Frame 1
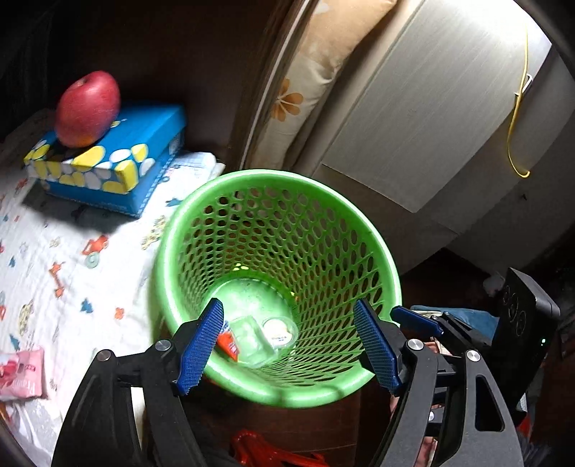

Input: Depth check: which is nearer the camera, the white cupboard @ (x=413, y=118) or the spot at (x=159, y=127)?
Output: The spot at (x=159, y=127)
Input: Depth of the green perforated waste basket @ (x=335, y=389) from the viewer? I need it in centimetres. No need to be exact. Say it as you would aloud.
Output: Sixteen centimetres
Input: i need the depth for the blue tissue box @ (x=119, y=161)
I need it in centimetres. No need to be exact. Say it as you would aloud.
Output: Sixteen centimetres
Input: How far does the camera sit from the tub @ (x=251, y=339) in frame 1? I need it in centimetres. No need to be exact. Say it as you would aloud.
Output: Thirty-six centimetres
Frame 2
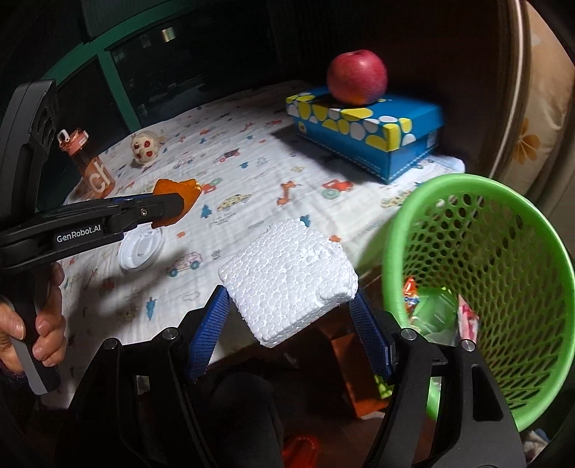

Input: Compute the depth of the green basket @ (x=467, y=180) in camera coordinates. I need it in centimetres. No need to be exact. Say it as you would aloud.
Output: Nineteen centimetres
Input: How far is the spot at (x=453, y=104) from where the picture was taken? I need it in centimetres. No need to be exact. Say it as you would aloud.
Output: Twenty-two centimetres
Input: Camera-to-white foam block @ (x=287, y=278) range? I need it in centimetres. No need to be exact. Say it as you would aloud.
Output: Eleven centimetres
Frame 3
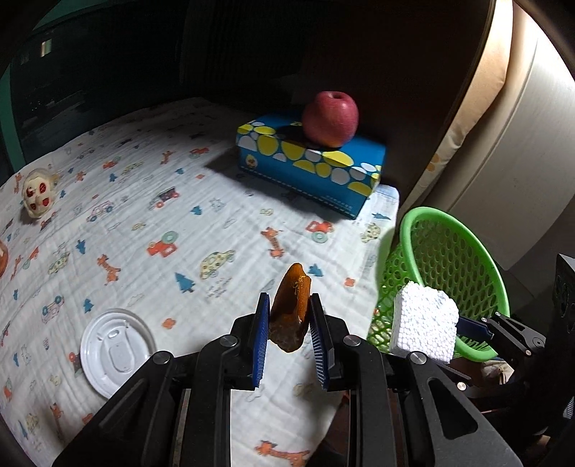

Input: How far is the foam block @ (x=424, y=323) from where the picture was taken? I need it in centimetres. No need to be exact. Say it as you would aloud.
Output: Fourteen centimetres
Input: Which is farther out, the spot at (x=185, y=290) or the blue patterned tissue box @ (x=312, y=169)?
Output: The blue patterned tissue box @ (x=312, y=169)
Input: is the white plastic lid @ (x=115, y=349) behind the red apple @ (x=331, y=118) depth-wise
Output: No
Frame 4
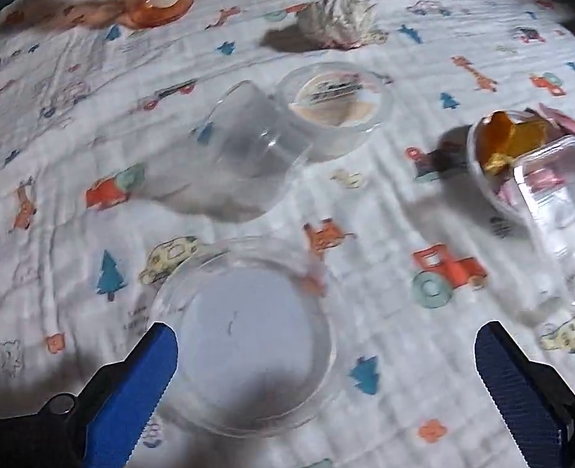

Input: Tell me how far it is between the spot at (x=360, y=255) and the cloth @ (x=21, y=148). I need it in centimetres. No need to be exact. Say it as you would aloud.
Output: Twenty-eight centimetres
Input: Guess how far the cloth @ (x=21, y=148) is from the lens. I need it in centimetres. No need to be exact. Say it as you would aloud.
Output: Twenty-five centimetres
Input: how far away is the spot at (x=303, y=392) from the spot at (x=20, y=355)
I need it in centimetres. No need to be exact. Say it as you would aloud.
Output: Seventeen centimetres
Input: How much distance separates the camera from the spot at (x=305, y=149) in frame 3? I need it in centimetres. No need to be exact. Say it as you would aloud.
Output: Twenty-eight centimetres
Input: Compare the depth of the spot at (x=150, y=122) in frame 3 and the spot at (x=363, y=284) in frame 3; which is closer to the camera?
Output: The spot at (x=363, y=284) in frame 3
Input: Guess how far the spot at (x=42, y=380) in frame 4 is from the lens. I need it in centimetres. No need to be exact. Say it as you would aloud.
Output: Seventeen centimetres
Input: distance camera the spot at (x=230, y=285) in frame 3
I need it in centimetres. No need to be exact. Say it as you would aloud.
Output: Twenty-four centimetres
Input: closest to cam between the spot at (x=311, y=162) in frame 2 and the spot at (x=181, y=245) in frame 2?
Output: The spot at (x=181, y=245) in frame 2
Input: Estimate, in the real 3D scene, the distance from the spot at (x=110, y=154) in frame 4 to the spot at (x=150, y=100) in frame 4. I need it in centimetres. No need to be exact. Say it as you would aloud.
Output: Five centimetres
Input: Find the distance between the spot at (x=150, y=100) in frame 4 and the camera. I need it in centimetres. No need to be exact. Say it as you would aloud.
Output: Twenty-six centimetres
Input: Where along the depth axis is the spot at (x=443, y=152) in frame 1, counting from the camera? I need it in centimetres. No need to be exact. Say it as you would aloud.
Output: Forty-five centimetres
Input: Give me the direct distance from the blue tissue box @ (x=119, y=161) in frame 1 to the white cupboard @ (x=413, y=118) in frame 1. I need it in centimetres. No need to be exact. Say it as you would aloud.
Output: Fifty-seven centimetres
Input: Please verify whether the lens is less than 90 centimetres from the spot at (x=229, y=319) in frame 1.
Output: Yes
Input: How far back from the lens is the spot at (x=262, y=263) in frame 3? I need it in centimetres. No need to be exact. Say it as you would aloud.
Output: Twenty-six centimetres
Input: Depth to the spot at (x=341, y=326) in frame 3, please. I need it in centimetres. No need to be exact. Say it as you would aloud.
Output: Nine centimetres
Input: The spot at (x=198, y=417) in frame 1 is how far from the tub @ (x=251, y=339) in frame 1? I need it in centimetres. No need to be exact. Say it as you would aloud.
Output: Fifty centimetres
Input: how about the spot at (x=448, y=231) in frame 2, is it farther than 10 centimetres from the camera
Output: Yes
